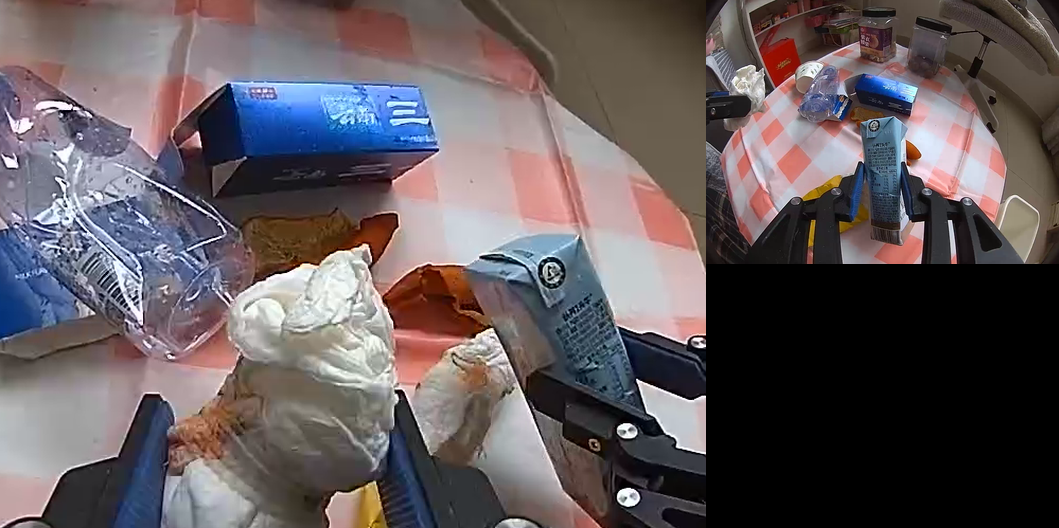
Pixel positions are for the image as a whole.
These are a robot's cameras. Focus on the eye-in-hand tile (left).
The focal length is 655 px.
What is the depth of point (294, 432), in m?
0.109
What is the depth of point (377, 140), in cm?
30.5
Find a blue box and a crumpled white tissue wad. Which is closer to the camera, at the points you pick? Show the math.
Blue box: at (320, 137), depth ≈ 29.5 cm
Crumpled white tissue wad: at (304, 390), depth ≈ 10.9 cm
Compare the depths: 10.9 < 29.5
Answer: crumpled white tissue wad
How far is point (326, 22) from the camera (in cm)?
42.5
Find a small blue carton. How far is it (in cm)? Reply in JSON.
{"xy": [34, 290], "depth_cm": 25.7}
